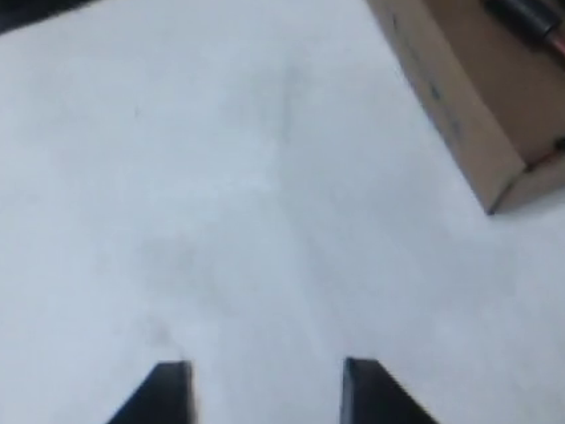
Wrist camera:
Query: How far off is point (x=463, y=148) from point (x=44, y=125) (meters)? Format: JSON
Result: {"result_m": 0.237}
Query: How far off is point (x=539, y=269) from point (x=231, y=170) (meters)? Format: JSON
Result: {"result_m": 0.169}
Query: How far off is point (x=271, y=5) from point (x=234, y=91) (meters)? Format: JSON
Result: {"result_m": 0.065}
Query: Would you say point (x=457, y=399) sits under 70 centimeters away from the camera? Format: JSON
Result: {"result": true}
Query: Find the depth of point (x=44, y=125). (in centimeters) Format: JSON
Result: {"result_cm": 38.4}
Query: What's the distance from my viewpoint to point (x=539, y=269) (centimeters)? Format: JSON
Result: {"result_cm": 33.9}
